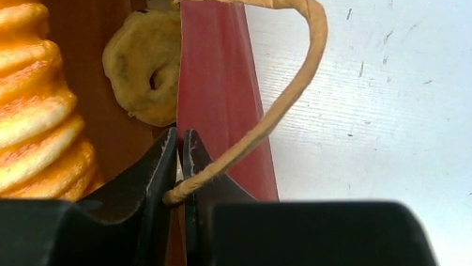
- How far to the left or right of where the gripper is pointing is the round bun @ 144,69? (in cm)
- Best guess: 4.0 centimetres left.
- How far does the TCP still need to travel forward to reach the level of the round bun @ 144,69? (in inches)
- About 5.6 inches, forward only.
